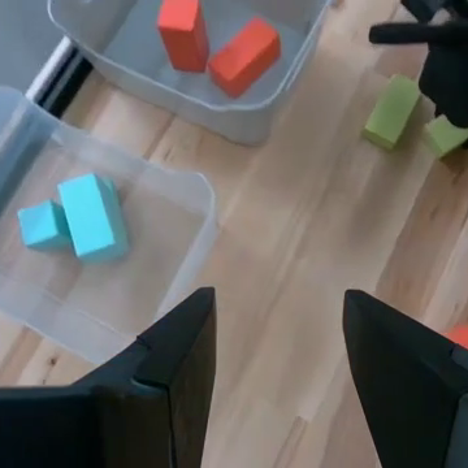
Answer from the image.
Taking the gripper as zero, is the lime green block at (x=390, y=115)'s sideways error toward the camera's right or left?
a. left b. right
b

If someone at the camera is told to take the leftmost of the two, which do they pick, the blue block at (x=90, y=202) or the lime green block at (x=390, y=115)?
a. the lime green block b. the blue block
b

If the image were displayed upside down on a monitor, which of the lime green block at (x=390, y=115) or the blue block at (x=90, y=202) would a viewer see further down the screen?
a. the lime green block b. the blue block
a

